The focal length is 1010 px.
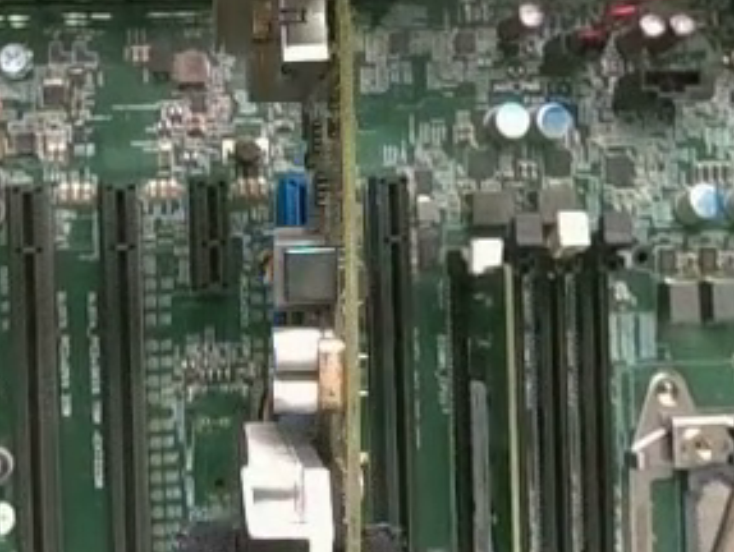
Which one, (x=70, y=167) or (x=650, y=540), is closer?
(x=70, y=167)

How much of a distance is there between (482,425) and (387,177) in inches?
2.36

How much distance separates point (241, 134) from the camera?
0.764 ft

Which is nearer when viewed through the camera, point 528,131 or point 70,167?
point 70,167

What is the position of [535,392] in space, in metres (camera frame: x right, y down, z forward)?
(0.039, 0.027, 0.244)

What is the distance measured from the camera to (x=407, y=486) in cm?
23.9

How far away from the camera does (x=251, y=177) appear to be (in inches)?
9.19

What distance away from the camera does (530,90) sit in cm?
24.7

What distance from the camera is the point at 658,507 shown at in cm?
25.2

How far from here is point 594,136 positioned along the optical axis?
0.821ft

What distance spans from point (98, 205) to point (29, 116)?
0.026 metres

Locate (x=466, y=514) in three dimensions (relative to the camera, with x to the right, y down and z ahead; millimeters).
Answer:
(23, 56, 242)

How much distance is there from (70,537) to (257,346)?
6.1cm

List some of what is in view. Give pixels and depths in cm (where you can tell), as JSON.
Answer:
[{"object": "motherboard", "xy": [185, 325], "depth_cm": 23.0}, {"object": "gpu", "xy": [310, 402]}]

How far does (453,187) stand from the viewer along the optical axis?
243 millimetres

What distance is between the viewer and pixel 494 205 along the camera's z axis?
0.240 metres

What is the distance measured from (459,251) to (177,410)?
74 mm
